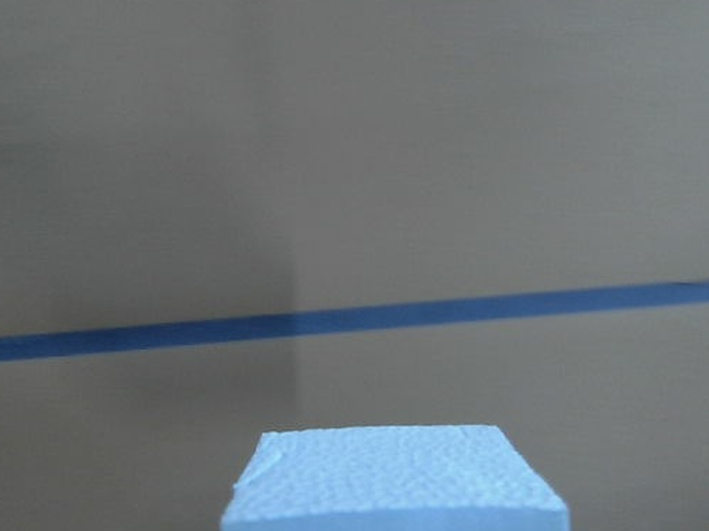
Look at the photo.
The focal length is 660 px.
camera depth of pixel column 121, row 78: 10.0 inches.
pixel column 19, row 521 observed depth: 9.9 inches.
measured depth of pixel column 303, row 66: 10.1 inches.
estimated depth of pixel column 644, row 50: 10.4 inches.
real distance pixel column 19, row 521 to pixel column 472, row 189: 8.6 inches.
